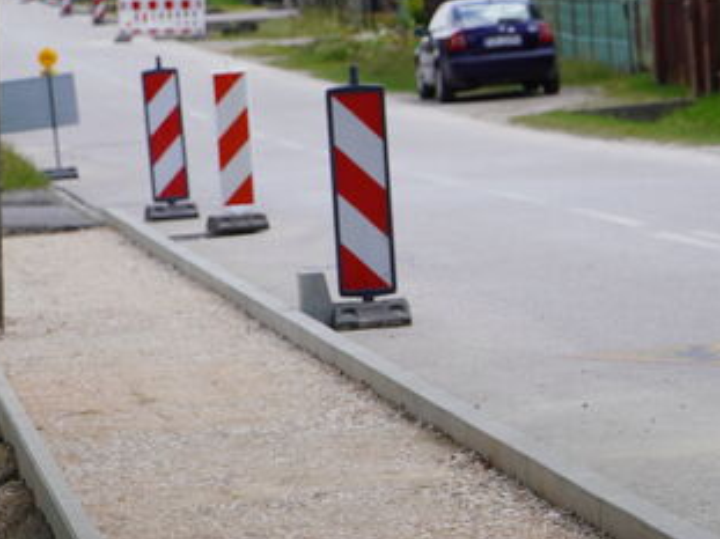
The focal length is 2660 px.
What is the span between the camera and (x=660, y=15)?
133ft

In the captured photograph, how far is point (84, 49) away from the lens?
63730 millimetres

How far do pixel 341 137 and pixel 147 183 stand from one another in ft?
44.8

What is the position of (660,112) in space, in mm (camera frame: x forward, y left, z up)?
(36058, -4071, 2129)

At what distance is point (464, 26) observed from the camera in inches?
1573

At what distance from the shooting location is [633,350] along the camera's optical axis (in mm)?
13330

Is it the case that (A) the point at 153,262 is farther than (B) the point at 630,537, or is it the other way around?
(A) the point at 153,262

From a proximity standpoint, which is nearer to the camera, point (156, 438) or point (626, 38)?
point (156, 438)

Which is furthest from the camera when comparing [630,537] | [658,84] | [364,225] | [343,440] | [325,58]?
[325,58]

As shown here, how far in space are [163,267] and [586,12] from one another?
90.0 feet

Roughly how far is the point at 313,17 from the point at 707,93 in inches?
1404

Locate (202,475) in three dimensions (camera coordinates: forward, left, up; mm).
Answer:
(10529, 623, -815)

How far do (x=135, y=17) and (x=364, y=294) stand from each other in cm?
5526

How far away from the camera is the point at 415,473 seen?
1023 cm

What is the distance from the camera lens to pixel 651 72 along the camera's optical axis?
42045mm

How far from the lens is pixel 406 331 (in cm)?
1458

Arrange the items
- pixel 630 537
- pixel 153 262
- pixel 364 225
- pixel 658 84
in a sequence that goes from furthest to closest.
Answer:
pixel 658 84, pixel 153 262, pixel 364 225, pixel 630 537

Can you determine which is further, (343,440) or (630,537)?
(343,440)

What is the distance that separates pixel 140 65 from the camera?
54661 mm

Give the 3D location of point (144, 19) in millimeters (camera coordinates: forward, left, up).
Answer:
(69752, 5621, 6527)

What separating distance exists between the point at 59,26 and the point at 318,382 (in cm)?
6587

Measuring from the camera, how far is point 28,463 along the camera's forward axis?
35.0ft

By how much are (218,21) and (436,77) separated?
3627 cm
